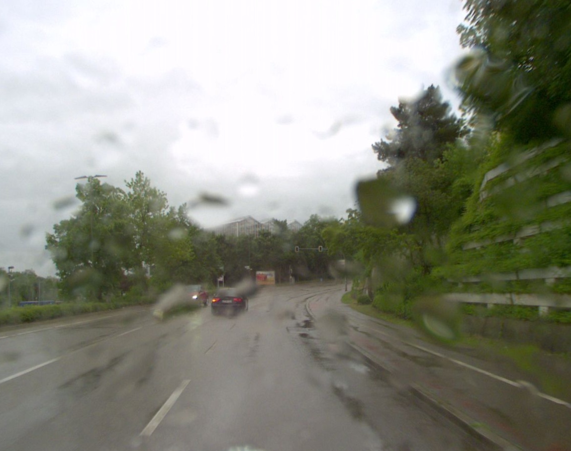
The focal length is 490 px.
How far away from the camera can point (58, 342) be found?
490 inches

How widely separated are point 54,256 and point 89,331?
1536 cm

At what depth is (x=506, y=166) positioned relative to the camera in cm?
1589

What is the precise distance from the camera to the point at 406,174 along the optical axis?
81.4 ft

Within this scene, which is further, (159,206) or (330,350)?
(159,206)

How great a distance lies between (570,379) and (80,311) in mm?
21858

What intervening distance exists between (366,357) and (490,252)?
570cm

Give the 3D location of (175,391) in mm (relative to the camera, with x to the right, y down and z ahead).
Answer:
(-1567, 2324, 6568)

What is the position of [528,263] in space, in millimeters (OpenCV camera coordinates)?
(5243, 882, 11076)

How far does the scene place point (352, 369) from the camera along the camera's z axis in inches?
338

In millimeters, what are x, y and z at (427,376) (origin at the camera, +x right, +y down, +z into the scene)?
(2081, 2229, 7215)

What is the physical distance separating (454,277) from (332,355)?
24.0 feet

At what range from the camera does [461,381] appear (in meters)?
6.91

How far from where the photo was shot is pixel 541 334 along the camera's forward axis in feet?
33.3

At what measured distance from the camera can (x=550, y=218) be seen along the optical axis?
453 inches

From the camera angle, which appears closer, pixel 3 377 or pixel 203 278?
pixel 3 377

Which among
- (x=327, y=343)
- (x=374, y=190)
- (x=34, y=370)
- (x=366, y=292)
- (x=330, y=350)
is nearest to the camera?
(x=34, y=370)

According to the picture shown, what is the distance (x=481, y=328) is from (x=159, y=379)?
29.1ft

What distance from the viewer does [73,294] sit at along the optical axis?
30041 millimetres

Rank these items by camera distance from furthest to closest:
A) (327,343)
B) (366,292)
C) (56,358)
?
(366,292)
(327,343)
(56,358)

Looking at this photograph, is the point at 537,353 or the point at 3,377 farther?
the point at 537,353

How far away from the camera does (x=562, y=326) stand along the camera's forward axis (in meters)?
9.60

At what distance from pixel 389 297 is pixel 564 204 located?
1278 cm
